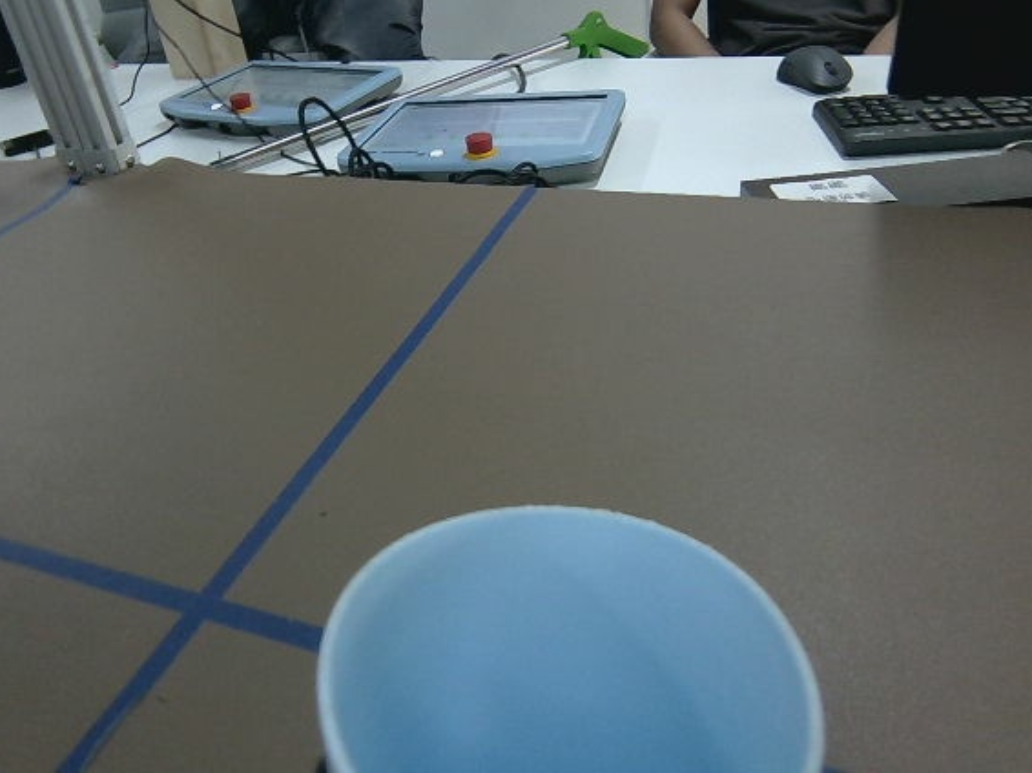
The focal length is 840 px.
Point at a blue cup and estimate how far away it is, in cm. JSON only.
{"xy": [522, 637], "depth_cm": 16.3}
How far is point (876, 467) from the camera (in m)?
0.345
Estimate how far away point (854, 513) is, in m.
0.326
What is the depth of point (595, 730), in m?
0.164
